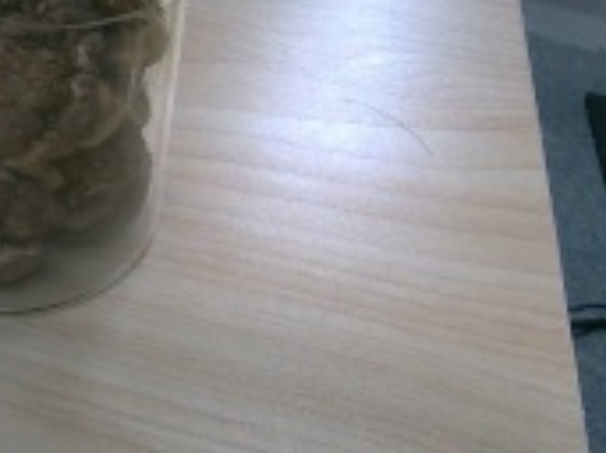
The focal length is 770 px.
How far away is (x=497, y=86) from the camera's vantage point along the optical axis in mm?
237

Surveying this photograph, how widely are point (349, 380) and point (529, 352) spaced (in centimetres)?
4.1

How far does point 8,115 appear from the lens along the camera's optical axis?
11.5cm

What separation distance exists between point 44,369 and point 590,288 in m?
1.167

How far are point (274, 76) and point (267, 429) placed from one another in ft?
0.369

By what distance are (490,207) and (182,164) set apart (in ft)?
0.249

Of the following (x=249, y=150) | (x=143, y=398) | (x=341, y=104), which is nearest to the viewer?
(x=143, y=398)

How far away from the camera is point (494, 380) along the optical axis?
0.157 m

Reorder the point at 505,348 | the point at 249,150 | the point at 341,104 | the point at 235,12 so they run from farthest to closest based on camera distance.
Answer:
the point at 235,12
the point at 341,104
the point at 249,150
the point at 505,348

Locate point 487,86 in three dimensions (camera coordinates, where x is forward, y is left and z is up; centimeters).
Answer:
(23.6, -5.3, 4.1)

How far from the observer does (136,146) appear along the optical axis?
136mm

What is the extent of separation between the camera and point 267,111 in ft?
0.671

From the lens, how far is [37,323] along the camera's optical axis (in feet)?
0.462

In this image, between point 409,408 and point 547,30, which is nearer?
point 409,408

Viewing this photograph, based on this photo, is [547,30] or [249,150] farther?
[547,30]

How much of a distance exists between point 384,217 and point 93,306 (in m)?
0.072

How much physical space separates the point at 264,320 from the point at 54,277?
0.042 m

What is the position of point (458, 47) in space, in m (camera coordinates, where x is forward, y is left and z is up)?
(0.249, -0.047, 0.055)

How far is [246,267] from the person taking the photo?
0.164 metres

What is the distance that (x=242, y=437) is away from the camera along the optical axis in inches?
5.28

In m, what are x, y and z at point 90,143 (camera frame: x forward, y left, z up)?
(0.126, 0.036, 0.014)

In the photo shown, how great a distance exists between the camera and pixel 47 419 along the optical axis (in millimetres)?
127

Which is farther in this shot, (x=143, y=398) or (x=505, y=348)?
(x=505, y=348)
